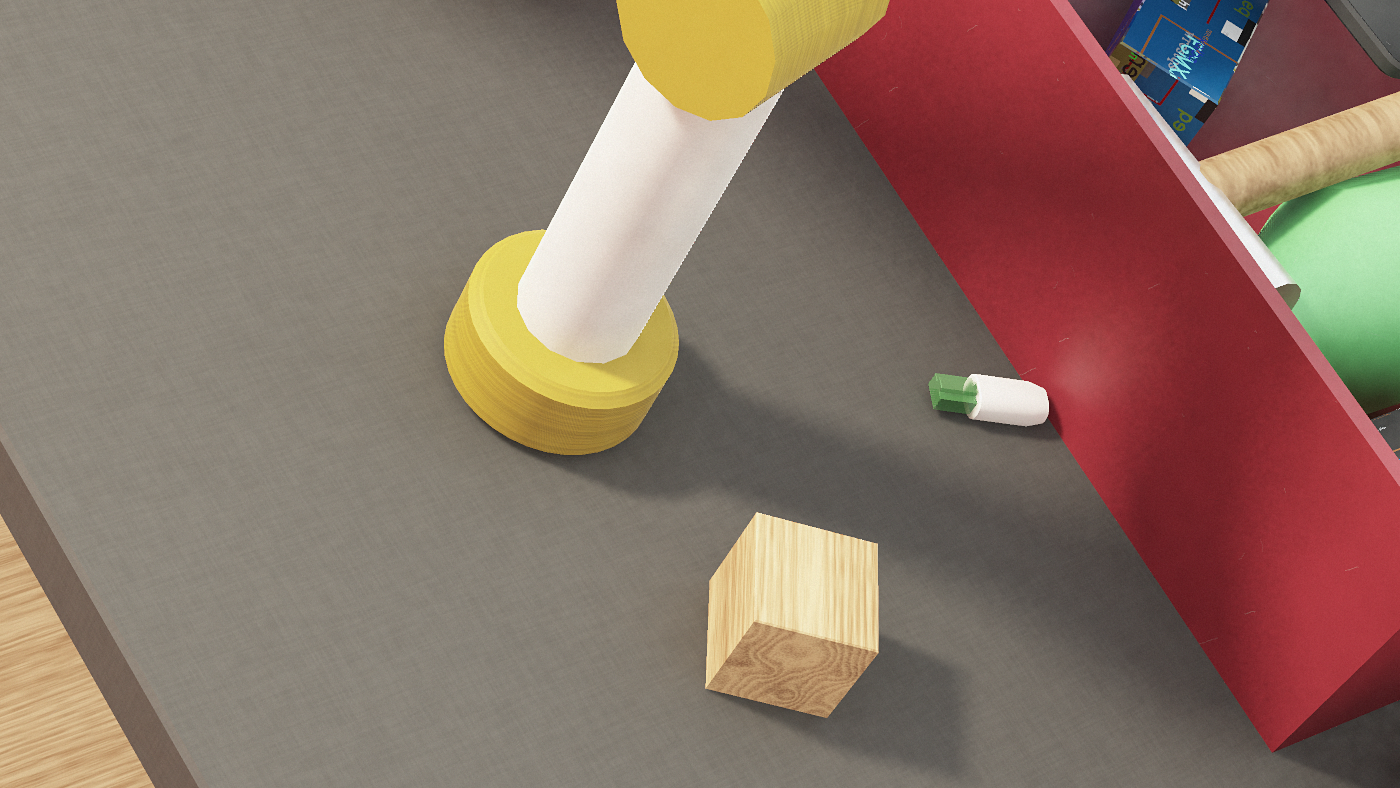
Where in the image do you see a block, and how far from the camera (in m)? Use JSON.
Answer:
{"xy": [792, 616], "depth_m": 0.945}

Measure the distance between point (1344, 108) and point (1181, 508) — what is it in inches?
11.51

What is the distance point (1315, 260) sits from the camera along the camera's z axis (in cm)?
109.3

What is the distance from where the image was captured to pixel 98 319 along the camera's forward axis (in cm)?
96.8

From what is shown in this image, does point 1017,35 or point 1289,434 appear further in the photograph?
point 1017,35

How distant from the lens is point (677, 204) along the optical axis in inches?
36.45

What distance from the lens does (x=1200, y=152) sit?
122.1cm

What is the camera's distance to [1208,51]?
1197mm

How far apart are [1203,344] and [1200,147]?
21.4 centimetres

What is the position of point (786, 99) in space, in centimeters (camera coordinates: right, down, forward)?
(3.3, -11.4, 115.2)

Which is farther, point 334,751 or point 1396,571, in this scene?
point 1396,571

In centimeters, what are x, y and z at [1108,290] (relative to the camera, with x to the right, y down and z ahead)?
(14.5, -3.7, 106.1)

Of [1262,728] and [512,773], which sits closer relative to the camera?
[512,773]

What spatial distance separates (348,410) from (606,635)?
0.373 feet

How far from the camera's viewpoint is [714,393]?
41.26 inches

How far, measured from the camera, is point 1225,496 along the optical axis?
3.399 feet

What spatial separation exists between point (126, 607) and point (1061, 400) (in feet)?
1.197

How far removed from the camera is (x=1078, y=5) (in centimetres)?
124.8
